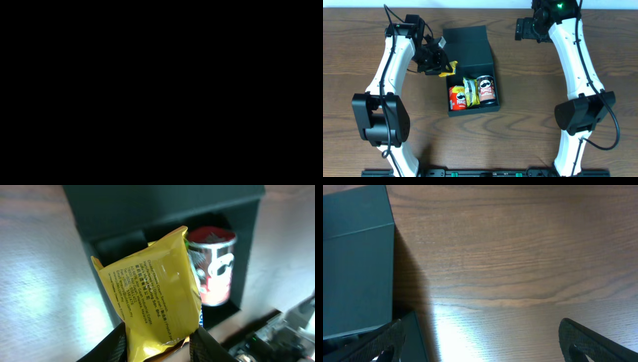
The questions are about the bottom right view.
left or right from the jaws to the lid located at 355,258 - left
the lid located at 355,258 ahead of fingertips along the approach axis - 0.187 meters
